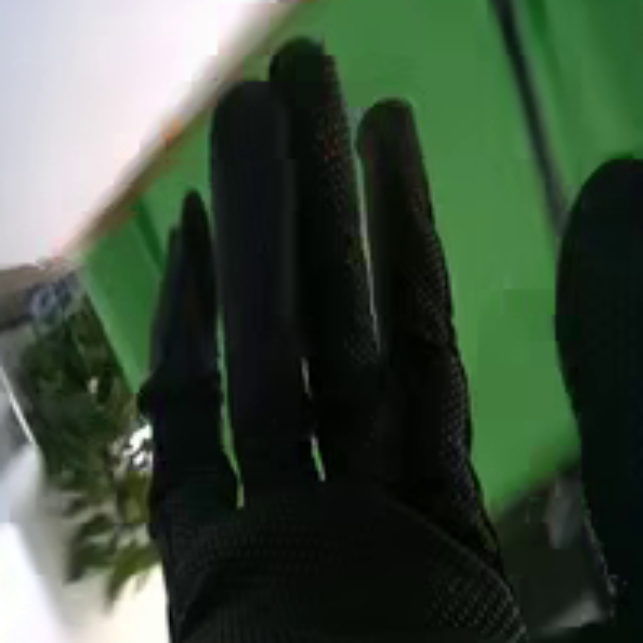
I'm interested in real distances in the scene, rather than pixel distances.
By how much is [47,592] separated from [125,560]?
0.45 meters

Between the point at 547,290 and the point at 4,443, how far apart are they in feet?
9.25

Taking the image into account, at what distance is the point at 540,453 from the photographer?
1.34 metres

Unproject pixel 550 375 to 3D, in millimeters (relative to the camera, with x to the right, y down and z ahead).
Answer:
(833, 110, 1321)

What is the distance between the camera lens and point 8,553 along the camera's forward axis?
218.5 cm

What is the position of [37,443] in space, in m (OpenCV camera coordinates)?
(-1.781, 0.429, 2.302)

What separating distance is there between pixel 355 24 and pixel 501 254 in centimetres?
66.9

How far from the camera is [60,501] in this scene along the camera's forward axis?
2.43m

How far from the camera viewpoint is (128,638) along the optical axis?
8.501 feet

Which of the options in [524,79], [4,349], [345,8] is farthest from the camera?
[4,349]

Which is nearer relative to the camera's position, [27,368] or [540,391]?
[540,391]

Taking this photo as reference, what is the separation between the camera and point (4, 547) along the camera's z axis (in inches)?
85.86

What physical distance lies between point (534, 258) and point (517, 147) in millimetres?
227

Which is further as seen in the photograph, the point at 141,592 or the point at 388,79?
the point at 141,592

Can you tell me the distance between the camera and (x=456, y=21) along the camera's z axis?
1.18 meters

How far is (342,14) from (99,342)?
84.55 inches

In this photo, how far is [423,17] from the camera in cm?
117.5

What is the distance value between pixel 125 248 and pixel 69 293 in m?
1.54

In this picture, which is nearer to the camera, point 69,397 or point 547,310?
point 547,310

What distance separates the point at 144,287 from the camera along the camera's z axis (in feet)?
4.16

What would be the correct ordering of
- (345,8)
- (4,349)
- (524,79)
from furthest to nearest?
(4,349) > (345,8) > (524,79)

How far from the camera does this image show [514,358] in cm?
130.8

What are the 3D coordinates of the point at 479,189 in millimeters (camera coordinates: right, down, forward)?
(538, -253, 1241)
